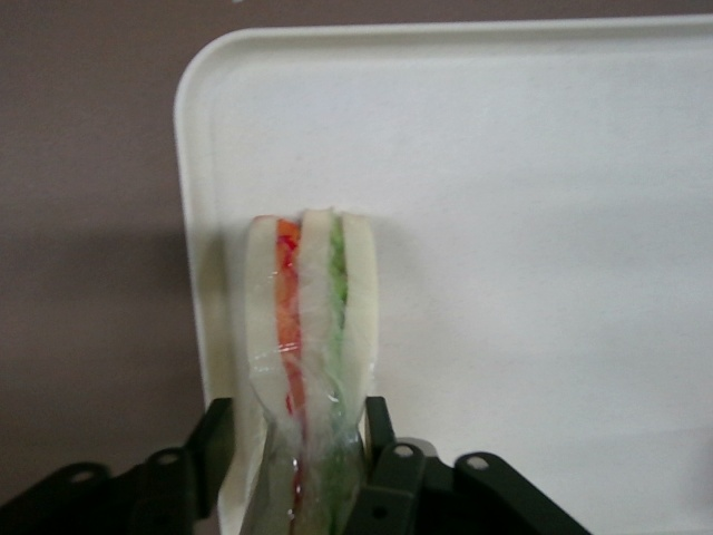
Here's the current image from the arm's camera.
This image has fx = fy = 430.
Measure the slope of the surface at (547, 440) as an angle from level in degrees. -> 0 deg
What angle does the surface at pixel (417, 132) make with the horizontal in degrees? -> 0 deg
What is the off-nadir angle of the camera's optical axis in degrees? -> 9 deg
